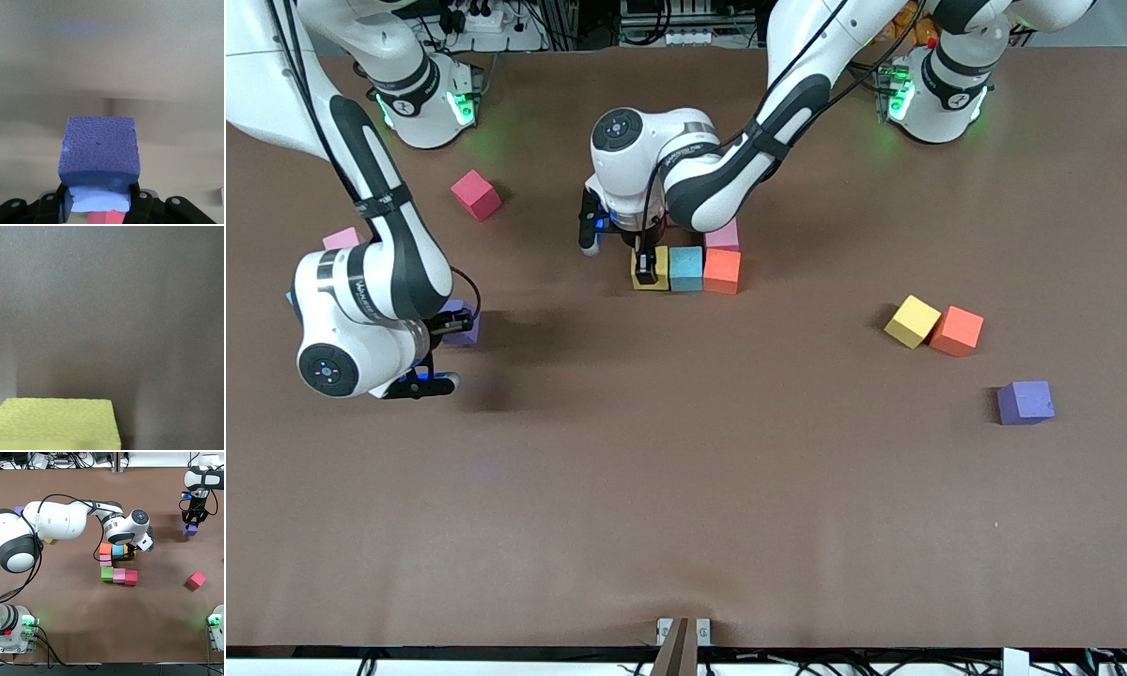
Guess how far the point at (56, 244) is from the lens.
~17.0 cm
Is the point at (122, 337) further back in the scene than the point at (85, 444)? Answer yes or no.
yes
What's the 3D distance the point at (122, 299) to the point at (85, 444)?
~8.8 cm
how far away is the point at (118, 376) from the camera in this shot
~17.9 cm
